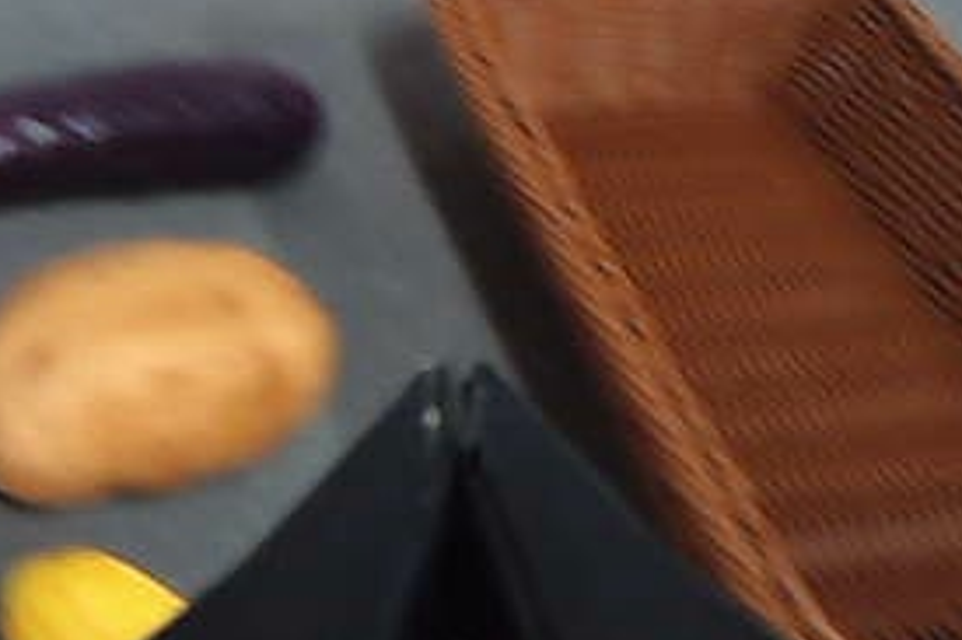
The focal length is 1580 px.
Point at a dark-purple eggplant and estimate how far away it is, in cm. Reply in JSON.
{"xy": [26, 145], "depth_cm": 45.5}
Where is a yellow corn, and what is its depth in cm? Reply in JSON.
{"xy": [92, 620], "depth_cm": 34.0}
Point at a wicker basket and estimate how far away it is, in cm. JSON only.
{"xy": [886, 306], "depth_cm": 53.6}
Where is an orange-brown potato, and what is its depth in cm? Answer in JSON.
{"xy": [145, 365], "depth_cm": 37.6}
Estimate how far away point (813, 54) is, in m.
0.60
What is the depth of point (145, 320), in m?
0.38
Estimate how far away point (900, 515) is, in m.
0.46
